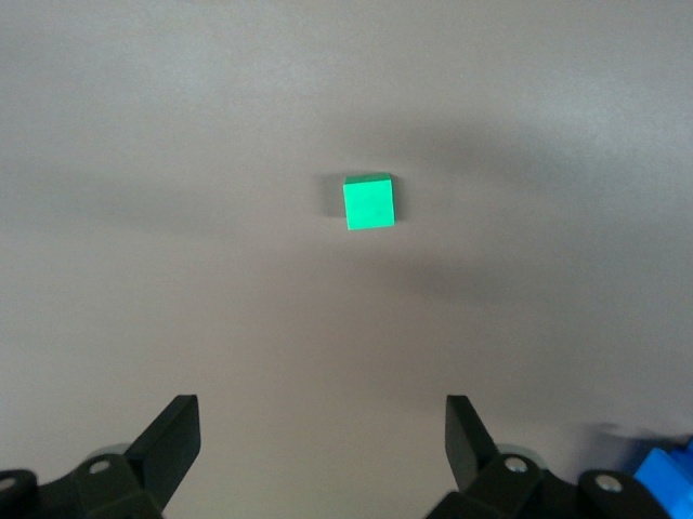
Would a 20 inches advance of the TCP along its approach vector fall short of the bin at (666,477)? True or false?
False.

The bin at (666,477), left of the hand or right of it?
right

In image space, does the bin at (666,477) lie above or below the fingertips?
Below.

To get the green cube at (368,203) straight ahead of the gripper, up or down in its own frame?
Up.

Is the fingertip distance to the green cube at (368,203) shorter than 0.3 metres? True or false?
True.

